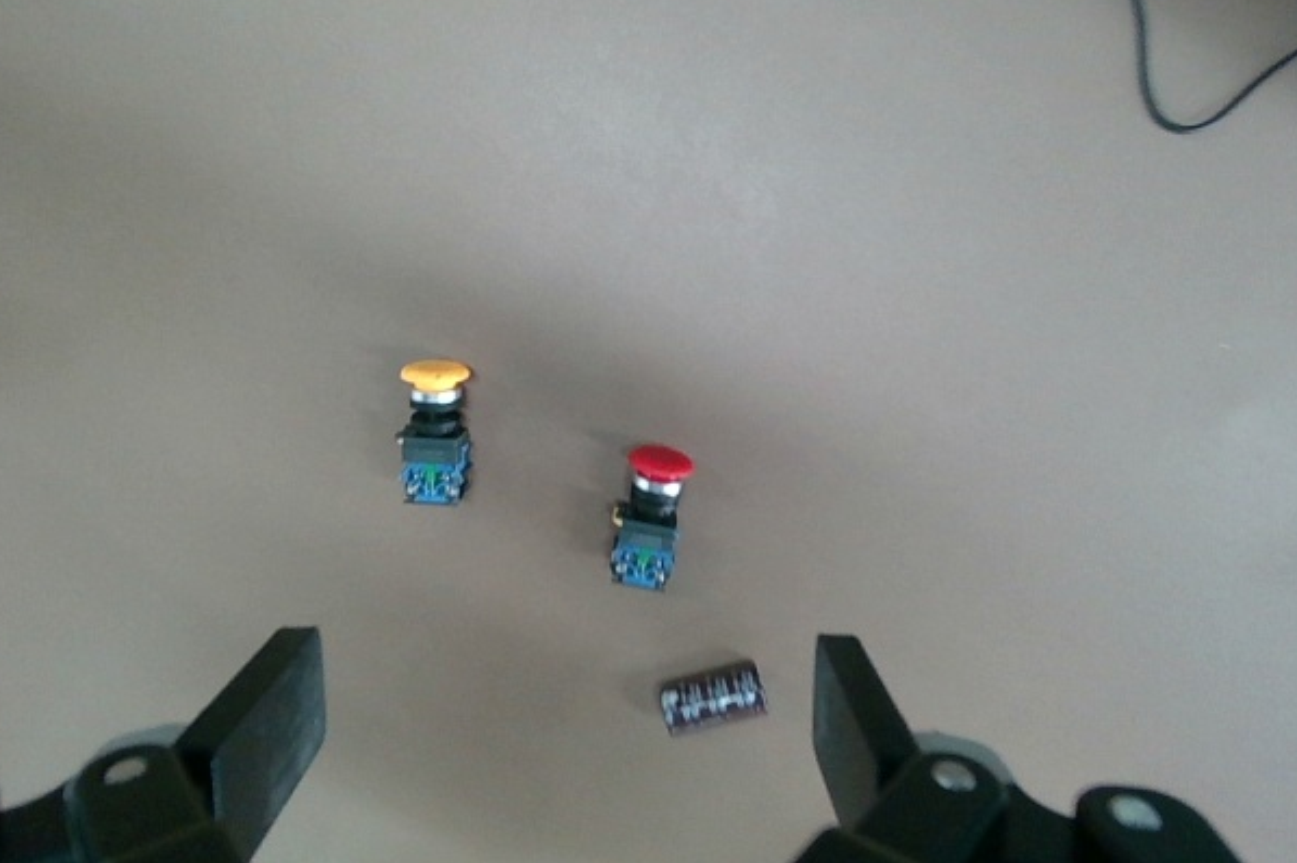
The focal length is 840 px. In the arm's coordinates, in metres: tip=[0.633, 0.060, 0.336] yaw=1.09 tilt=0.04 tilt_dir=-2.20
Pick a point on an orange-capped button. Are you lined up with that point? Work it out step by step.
Orange-capped button: pixel (437, 428)
Going straight down, the gripper lands at: (629, 388)
Gap right in the picture: about -0.109 m
Gap up in the picture: about -0.018 m
Picture right, in the arm's axes = (cos(yaw), sin(yaw)) = (cos(1.09), sin(1.09)) = (0.462, 0.887)
Picture up, in the arm's axes = (-sin(yaw), cos(yaw)) = (-0.887, 0.462)
Move = gap right * picture right + gap up * picture up = -0.109 * (0.462, 0.887) + (-0.018) * (-0.887, 0.462) = (-0.034, -0.105) m
Goal = tip + move = (0.633, 0.060) + (-0.034, -0.105) = (0.599, -0.045) m
Distance to move = sqrt((-0.034)^2 + (-0.105)^2) = 0.110 m
Lined up (within 0.02 m)? 0.110 >= 0.02, so no
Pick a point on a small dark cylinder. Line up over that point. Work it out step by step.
Small dark cylinder: pixel (710, 697)
Going straight down, the gripper lands at: (629, 388)
Gap right in the picture: about 0.047 m
Gap up in the picture: about -0.186 m
Picture right, in the arm's axes = (cos(yaw), sin(yaw)) = (cos(1.09), sin(1.09)) = (0.462, 0.887)
Picture up, in the arm's axes = (-sin(yaw), cos(yaw)) = (-0.887, 0.462)
Move = gap right * picture right + gap up * picture up = 0.047 * (0.462, 0.887) + (-0.186) * (-0.887, 0.462) = (0.187, -0.044) m
Goal = tip + move = (0.633, 0.060) + (0.187, -0.044) = (0.820, 0.016) m
Distance to move = sqrt(0.187^2 + (-0.044)^2) = 0.192 m
Lined up before the move (within 0.02 m)? 0.192 >= 0.02, so no
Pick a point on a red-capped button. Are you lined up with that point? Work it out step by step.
Red-capped button: pixel (653, 517)
Going straight down, the gripper lands at: (629, 388)
Gap right in the picture: about 0.014 m
Gap up in the picture: about -0.072 m
Picture right, in the arm's axes = (cos(yaw), sin(yaw)) = (cos(1.09), sin(1.09)) = (0.462, 0.887)
Picture up, in the arm's axes = (-sin(yaw), cos(yaw)) = (-0.887, 0.462)
Move = gap right * picture right + gap up * picture up = 0.014 * (0.462, 0.887) + (-0.072) * (-0.887, 0.462) = (0.070, -0.021) m
Goal = tip + move = (0.633, 0.060) + (0.070, -0.021) = (0.703, 0.039) m
Distance to move = sqrt(0.070^2 + (-0.021)^2) = 0.073 m
Lined up (within 0.02 m)? 0.073 >= 0.02, so no
